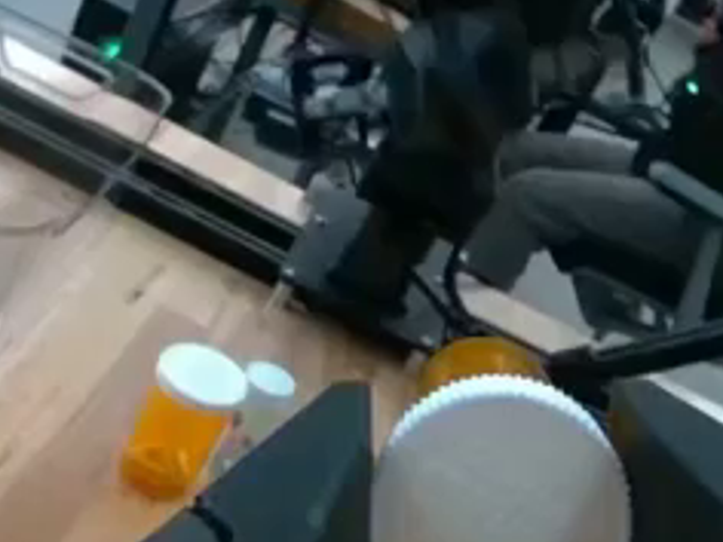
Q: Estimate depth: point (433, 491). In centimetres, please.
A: 9.1 centimetres
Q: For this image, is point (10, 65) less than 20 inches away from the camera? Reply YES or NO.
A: NO
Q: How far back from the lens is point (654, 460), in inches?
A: 3.4 inches
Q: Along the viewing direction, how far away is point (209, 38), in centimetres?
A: 231.6 centimetres
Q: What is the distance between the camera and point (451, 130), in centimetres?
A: 64.9 centimetres
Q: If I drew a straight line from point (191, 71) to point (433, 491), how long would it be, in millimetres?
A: 2316 millimetres
